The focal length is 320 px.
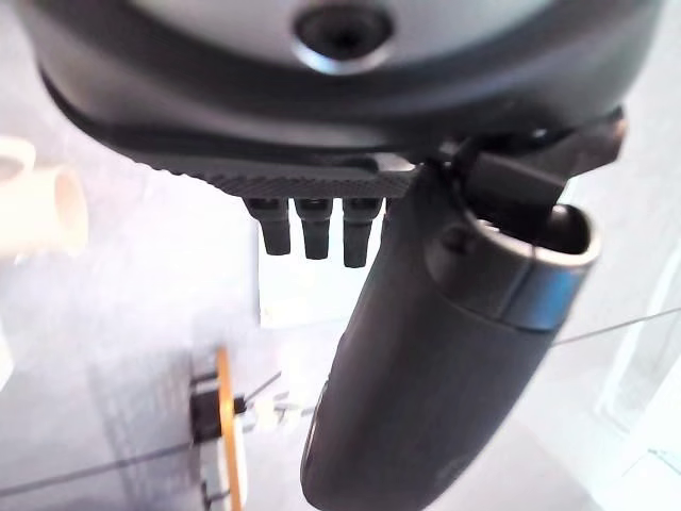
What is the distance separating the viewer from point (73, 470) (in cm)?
46.9

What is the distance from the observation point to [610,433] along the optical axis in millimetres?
979

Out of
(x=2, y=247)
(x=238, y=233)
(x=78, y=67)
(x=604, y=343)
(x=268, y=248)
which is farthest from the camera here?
(x=604, y=343)

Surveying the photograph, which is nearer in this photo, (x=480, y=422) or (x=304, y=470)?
(x=480, y=422)

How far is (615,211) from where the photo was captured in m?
0.682

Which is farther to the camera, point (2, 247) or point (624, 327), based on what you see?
point (624, 327)

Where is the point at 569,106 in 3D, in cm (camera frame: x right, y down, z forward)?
(3.3, -2.3, 4.6)

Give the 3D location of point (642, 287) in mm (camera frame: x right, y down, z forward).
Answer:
(806, 56, 853)

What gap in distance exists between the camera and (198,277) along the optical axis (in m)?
0.425

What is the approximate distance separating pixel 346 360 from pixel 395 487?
29 mm

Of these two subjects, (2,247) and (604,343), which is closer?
(2,247)

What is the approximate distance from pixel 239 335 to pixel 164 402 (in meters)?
0.150

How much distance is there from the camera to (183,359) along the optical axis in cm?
46.3

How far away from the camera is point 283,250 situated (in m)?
0.168

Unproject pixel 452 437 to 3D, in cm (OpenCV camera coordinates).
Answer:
(2.2, 3.3, 6.2)

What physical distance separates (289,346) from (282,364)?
0.125 ft

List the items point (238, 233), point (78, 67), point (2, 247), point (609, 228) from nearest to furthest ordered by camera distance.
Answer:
point (78, 67), point (2, 247), point (238, 233), point (609, 228)

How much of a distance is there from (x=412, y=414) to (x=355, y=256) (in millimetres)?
120

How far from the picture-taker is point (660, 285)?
874mm

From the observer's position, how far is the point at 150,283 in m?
0.404

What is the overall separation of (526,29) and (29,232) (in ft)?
1.164

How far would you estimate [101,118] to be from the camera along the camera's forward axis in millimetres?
51

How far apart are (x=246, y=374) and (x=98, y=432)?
214 mm
